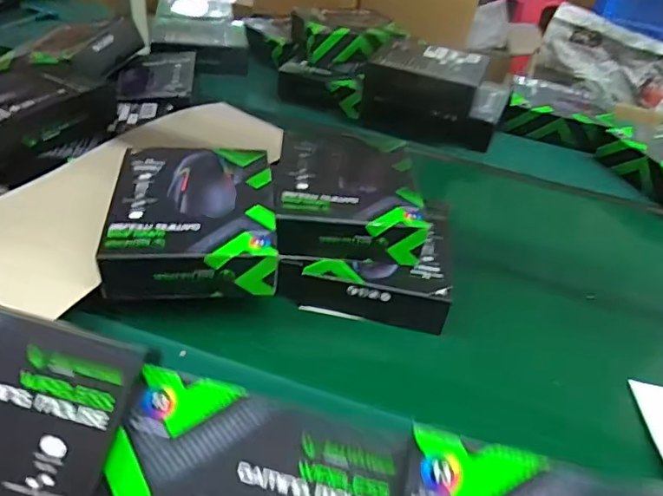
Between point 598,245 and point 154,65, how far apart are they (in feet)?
2.722

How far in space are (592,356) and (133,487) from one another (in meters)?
0.938

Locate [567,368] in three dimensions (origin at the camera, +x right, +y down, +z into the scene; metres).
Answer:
(0.459, 0.233, 1.017)

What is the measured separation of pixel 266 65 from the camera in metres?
0.976

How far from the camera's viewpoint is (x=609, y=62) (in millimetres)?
1523

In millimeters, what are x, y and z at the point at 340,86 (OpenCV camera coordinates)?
(16, -276, 893)

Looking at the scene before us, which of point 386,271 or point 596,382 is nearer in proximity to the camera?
point 386,271

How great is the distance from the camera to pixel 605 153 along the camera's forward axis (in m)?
0.862

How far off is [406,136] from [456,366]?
0.506m

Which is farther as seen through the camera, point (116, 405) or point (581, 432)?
point (581, 432)

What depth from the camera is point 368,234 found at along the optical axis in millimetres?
534

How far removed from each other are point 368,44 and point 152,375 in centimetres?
80.2

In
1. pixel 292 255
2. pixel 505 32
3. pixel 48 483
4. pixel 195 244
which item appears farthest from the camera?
pixel 505 32

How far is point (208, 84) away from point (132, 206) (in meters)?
0.532

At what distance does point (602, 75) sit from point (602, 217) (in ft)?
2.717

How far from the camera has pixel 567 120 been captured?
2.937 feet

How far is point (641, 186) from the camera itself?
2.741ft

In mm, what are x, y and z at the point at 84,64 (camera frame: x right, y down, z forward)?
(-359, -267, 761)

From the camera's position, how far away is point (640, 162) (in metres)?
0.823

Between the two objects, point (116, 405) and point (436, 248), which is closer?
point (116, 405)

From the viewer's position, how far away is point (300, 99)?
0.944 metres

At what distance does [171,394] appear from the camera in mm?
298

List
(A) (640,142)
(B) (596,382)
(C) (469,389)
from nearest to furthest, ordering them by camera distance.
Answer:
(A) (640,142)
(B) (596,382)
(C) (469,389)
